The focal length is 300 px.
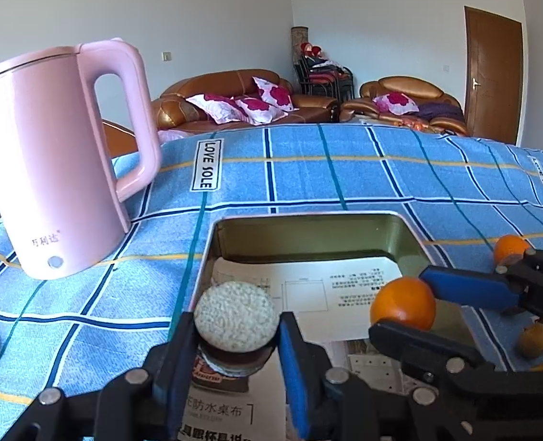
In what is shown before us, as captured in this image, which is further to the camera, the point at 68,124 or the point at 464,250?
the point at 464,250

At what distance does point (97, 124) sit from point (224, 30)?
3262 millimetres

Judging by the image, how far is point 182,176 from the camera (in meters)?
0.352

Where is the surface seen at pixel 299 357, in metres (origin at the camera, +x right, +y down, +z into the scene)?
(0.009, 0.042, 0.083)

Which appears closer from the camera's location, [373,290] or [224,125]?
[373,290]

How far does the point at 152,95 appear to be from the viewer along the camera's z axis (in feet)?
7.472

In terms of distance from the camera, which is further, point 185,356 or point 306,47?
point 306,47

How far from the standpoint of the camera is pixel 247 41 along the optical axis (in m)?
3.086

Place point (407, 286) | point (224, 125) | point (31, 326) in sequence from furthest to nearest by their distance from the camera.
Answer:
point (224, 125) > point (31, 326) > point (407, 286)

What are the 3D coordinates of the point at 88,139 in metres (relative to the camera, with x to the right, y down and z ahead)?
(-0.165, -0.079, 0.224)

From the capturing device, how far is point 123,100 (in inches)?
80.61

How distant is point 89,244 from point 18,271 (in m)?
0.103

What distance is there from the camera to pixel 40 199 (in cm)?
19.8

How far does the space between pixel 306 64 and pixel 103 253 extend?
404.1cm

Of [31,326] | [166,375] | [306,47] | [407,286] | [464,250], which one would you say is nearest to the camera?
[166,375]

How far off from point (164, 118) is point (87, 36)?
3.197 feet

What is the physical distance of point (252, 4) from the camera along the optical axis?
9.767ft

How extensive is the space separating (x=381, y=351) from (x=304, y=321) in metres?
0.077

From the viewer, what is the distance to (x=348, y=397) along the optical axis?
2.58 inches

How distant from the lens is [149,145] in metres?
0.266

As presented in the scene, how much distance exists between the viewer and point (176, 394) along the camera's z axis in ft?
0.224

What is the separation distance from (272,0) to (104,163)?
4.274m

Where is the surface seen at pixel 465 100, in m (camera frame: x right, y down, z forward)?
(2.691, -1.685, 3.126)
